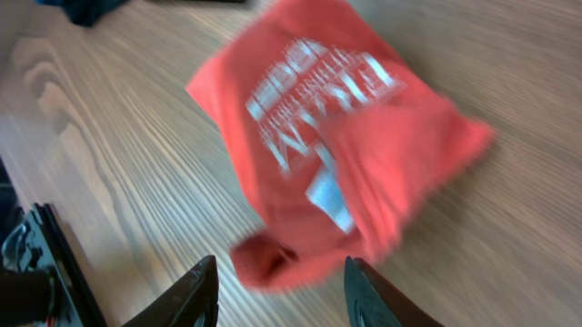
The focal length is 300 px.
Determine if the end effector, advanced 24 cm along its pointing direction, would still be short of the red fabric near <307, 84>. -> Nope.
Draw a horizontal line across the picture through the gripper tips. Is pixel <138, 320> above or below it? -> In the picture, pixel <138, 320> is below the gripper tips.
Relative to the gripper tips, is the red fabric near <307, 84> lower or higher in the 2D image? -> In the 2D image, the red fabric near <307, 84> appears higher than the gripper tips.
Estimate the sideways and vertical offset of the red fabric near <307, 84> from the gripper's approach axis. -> Go 1.3 cm to the right and 3.5 cm up.
